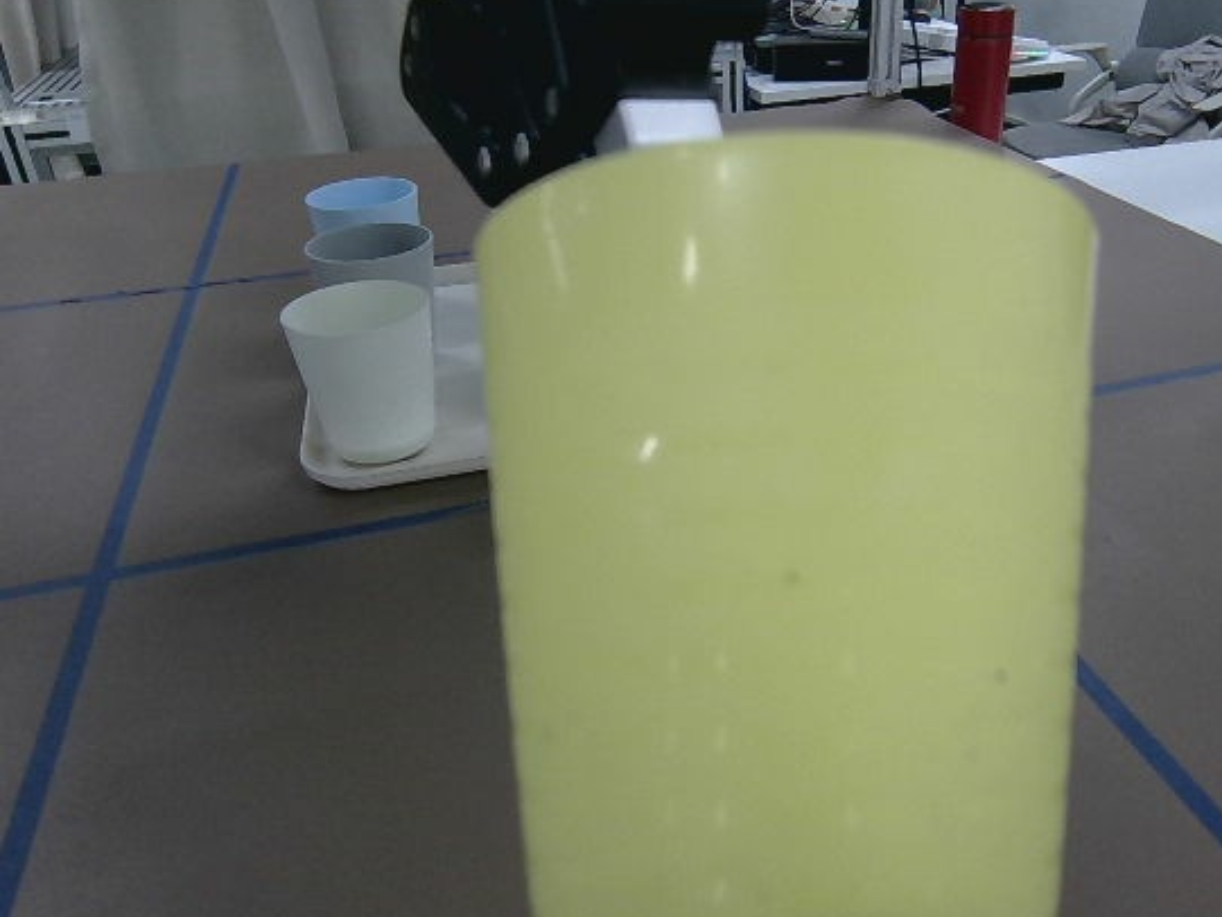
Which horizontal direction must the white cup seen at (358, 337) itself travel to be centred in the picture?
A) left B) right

B) right

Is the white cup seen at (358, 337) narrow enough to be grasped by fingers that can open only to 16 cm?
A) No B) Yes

B) Yes

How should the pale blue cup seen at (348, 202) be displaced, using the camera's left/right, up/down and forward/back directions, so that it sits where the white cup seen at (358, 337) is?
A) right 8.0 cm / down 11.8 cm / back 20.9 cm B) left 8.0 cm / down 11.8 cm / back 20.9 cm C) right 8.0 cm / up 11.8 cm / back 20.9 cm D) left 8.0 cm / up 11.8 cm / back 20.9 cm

A) right 8.0 cm / down 11.8 cm / back 20.9 cm

